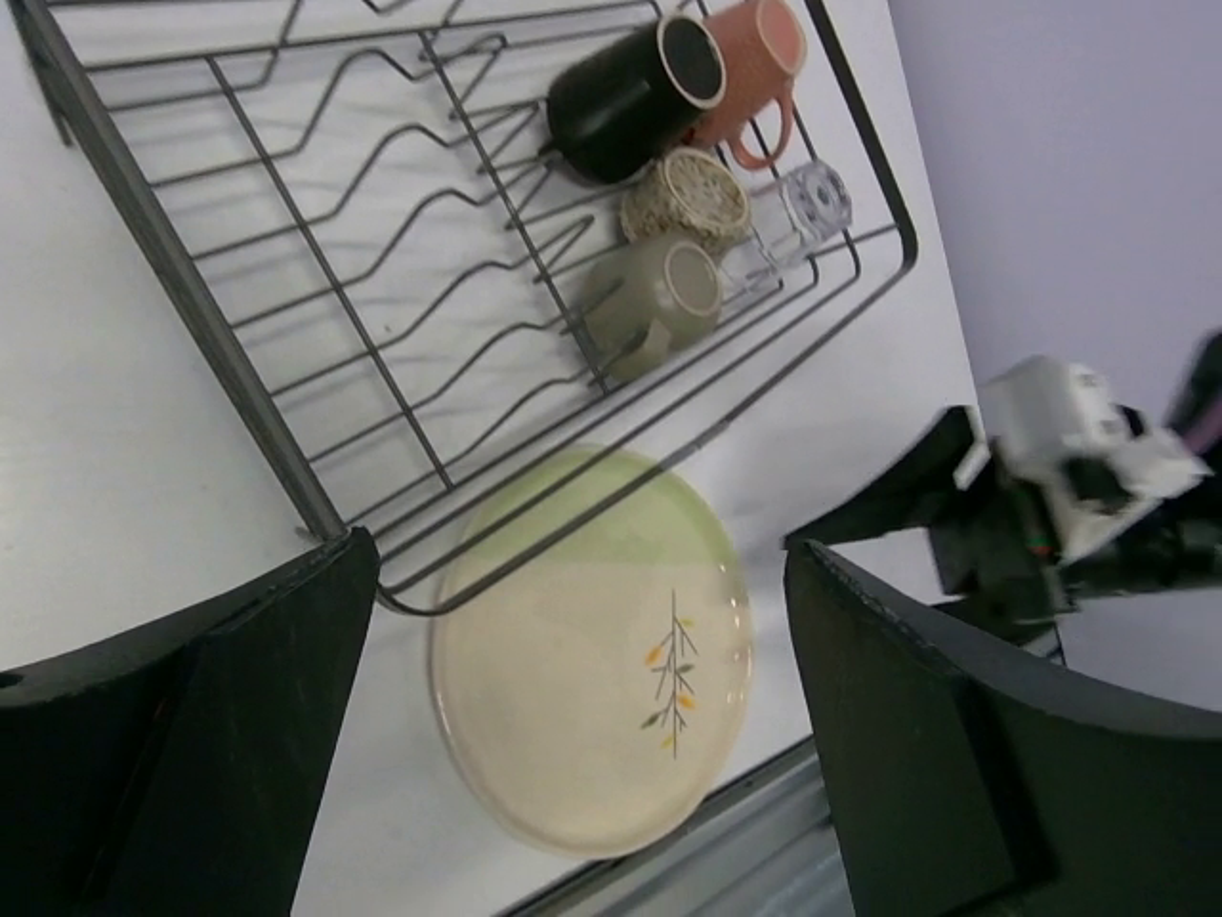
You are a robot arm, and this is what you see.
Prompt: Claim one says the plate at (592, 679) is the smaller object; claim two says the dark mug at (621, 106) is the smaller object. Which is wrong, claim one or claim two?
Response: Claim one.

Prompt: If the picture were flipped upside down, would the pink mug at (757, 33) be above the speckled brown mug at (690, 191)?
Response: No.

